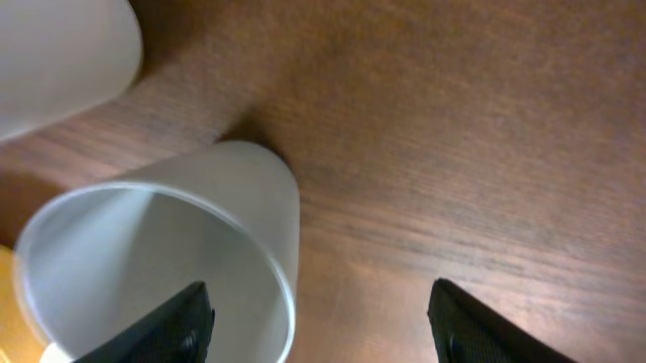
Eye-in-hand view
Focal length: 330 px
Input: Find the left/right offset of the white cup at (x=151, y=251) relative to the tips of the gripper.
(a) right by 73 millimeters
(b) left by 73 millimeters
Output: b
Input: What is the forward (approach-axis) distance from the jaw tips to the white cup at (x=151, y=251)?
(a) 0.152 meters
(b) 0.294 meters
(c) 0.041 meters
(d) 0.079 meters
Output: c
